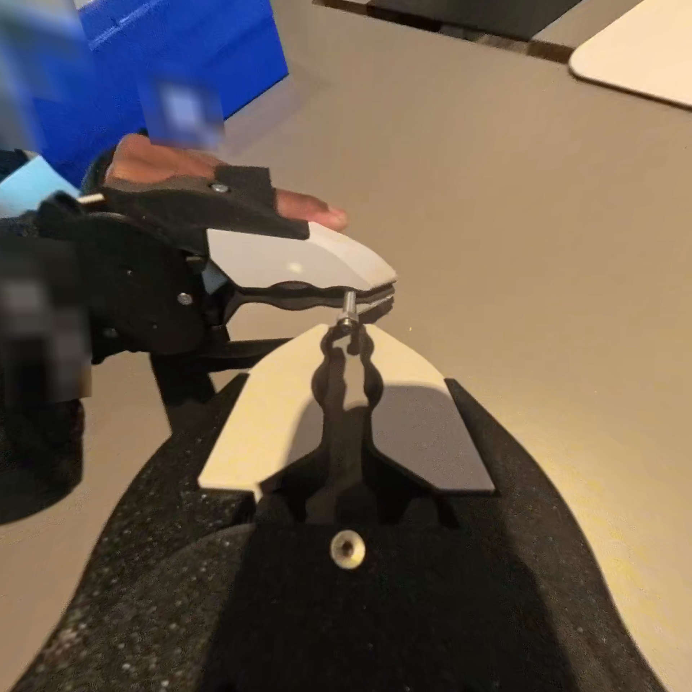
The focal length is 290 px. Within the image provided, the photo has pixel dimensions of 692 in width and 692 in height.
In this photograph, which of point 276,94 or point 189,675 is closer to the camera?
point 189,675

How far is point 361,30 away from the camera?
1.161 ft

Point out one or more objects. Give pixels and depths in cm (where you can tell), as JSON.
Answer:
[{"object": "white board", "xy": [636, 56], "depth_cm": 20.8}, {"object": "blue bin", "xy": [180, 56]}, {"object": "nut", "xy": [346, 324], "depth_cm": 13.1}, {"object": "grey table", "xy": [524, 262], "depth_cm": 17.2}, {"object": "bolt", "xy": [350, 301], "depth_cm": 14.2}]

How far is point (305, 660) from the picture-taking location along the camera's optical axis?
0.038 m

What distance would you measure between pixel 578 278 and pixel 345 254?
0.427ft

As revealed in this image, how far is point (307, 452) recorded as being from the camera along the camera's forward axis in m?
0.069

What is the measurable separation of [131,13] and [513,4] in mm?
469

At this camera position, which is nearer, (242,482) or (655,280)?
(242,482)

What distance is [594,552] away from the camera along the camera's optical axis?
11.4 centimetres

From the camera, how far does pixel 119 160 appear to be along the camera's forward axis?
0.408ft

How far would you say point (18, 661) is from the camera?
0.519 ft

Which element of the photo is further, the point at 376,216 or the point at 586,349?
the point at 376,216

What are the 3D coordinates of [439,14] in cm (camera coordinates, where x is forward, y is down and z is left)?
(31.7, -36.2, -10.2)

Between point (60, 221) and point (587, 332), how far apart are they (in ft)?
0.756

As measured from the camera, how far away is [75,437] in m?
0.091

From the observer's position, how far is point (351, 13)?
38.3 cm

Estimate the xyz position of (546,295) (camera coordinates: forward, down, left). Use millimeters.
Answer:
(160, -28, -111)

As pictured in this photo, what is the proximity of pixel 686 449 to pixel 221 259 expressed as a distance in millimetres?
208
